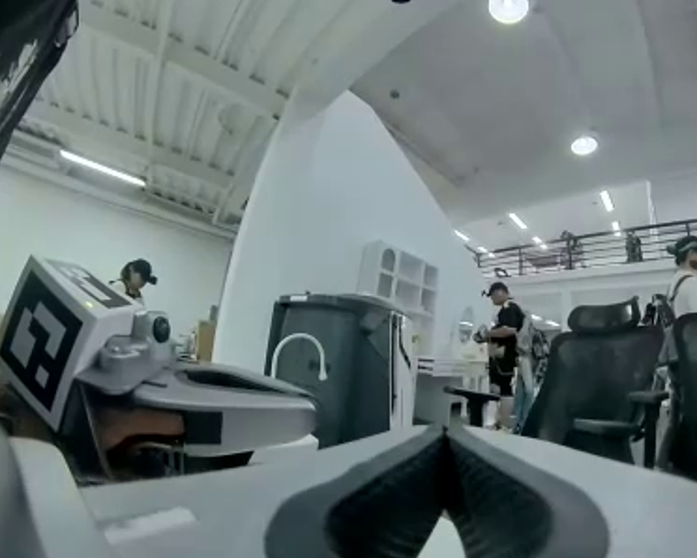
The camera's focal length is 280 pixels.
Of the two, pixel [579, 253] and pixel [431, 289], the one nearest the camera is pixel [431, 289].
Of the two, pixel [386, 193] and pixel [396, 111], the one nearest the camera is pixel [386, 193].
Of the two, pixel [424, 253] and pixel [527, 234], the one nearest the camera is pixel [424, 253].
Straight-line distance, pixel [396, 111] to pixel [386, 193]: 3.4 m.
